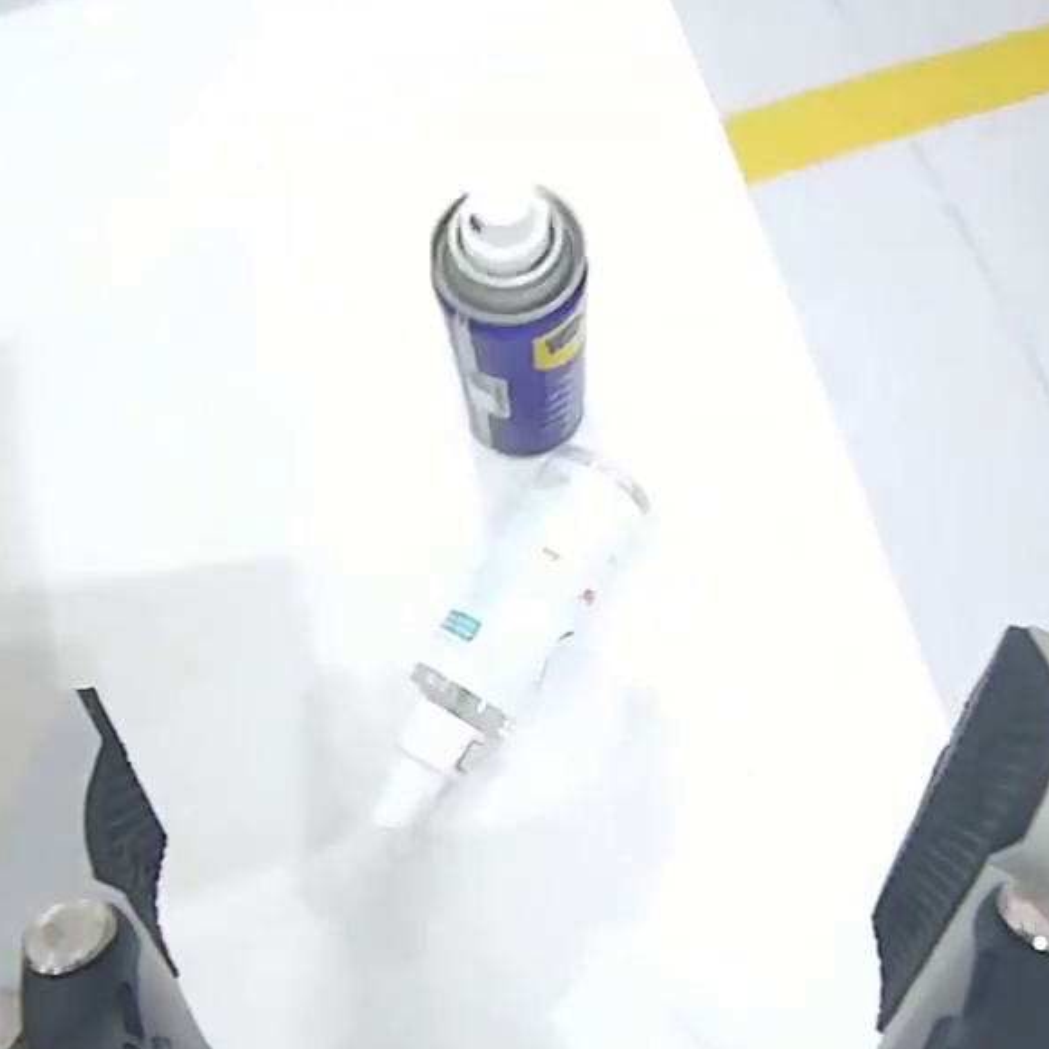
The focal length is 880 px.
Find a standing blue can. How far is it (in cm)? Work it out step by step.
Location: (515, 325)
Edge pixels: (445, 322), (585, 322)
Size in the image = 585 − 445 = 140 px
Physical size ≈ 4.0 cm
Depth = focal length × physical size ÷ size in the image = 880 × 4.0 ÷ 140 = 25.1 cm
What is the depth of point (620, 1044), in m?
0.283
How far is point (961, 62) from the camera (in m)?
1.075
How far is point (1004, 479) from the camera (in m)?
0.943
